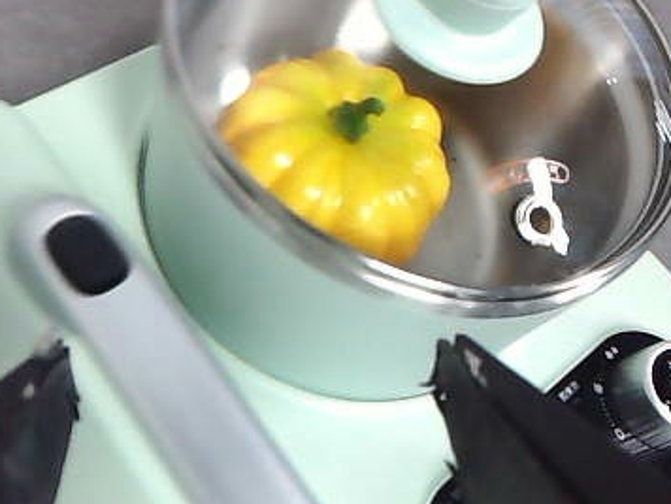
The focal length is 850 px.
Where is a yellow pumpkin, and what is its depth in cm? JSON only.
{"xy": [340, 151], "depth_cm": 26.8}
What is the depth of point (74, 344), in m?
0.240
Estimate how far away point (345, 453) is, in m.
0.274
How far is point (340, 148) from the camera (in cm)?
26.9
